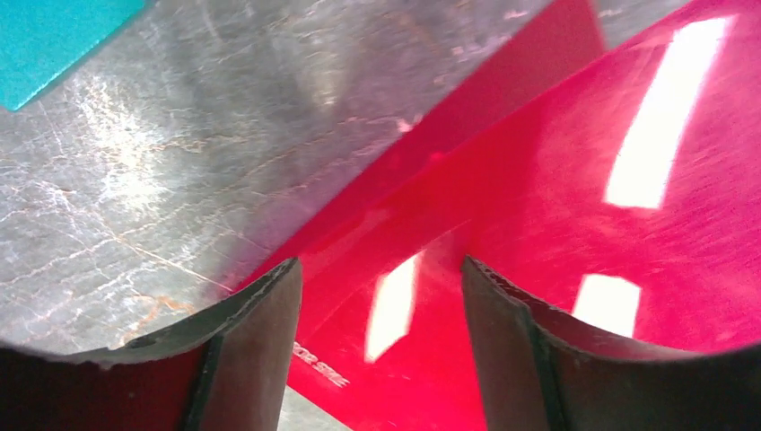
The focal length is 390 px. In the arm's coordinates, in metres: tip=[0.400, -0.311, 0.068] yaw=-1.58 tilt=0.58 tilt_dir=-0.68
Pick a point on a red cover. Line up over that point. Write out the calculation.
Red cover: at (595, 197)
Spot straight below the gripper: (343, 213)
Offset right in the image: about 0.108 m
Offset up in the image: about 0.012 m
Image right, in the arm's axes = (cos(yaw), sin(yaw)) = (cos(-1.58), sin(-1.58)) = (-0.009, -1.000)
Image up, in the arm's axes = (-sin(yaw), cos(yaw)) = (1.000, -0.009)
Move = offset right * image right + offset up * image up = 0.108 * (-0.009, -1.000) + 0.012 * (1.000, -0.009) = (0.011, -0.108) m
New position = tip + move = (0.400, -0.311) + (0.011, -0.108) = (0.411, -0.419) m
Distance to move = sqrt(0.011^2 + (-0.108)^2) = 0.109 m
Lined up to begin with (within 0.02 m)? 0.109 >= 0.02, so no
